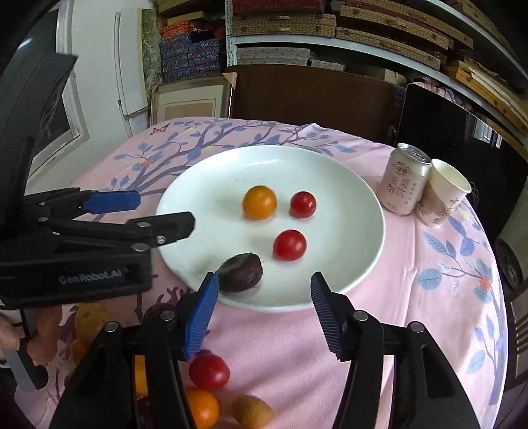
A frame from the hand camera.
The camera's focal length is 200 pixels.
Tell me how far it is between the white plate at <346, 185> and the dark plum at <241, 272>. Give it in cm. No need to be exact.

19 cm

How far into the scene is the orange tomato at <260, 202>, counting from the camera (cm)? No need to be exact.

21 cm

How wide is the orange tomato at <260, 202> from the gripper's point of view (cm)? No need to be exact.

4 cm

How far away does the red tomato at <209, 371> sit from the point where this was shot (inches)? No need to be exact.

4 in

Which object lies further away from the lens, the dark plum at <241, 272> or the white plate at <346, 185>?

the white plate

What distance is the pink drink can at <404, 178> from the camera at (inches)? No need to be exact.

8 in

